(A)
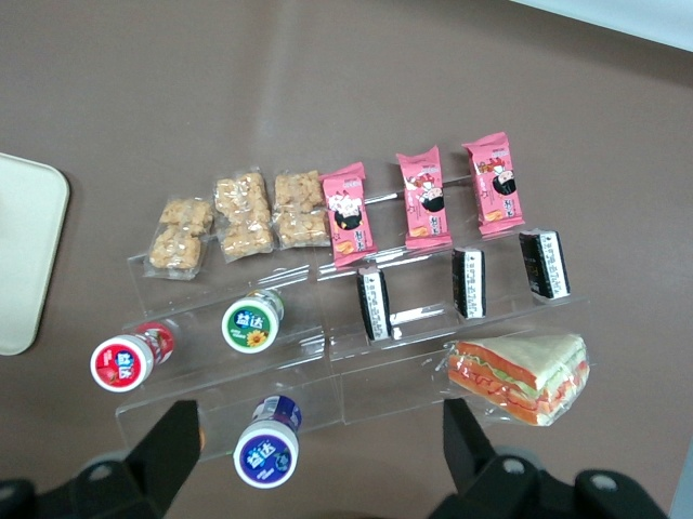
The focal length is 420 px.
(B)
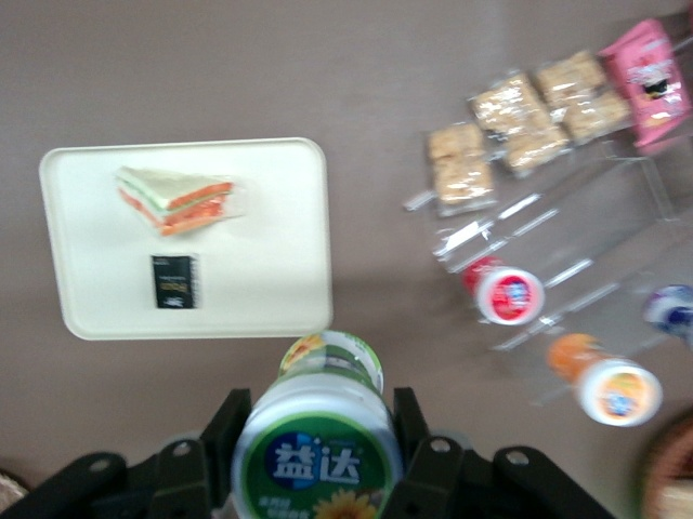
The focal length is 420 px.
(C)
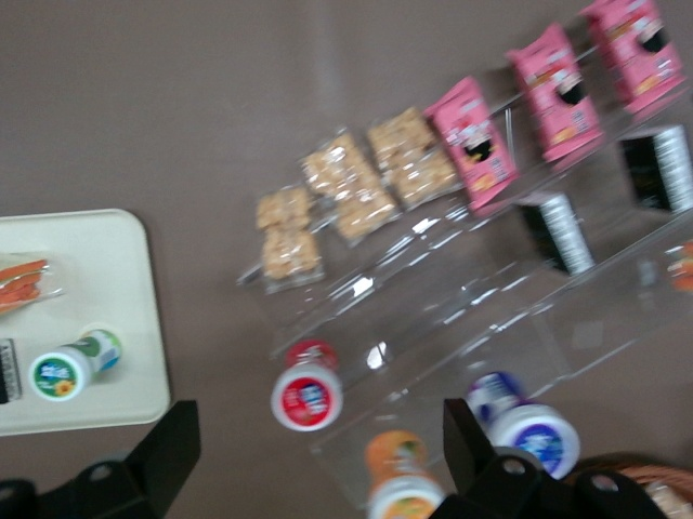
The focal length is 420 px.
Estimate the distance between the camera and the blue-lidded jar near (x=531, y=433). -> 0.293 m
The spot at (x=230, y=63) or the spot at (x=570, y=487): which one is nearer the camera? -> The spot at (x=570, y=487)
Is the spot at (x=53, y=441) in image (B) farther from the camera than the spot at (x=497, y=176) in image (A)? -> Yep
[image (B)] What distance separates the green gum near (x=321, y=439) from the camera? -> 0.125 m
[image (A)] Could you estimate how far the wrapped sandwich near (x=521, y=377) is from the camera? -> 0.377 m
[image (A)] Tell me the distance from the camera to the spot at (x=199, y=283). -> 0.581 m
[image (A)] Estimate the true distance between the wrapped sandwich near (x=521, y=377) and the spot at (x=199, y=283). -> 0.426 m
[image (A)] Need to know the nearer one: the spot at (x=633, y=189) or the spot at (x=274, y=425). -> The spot at (x=274, y=425)
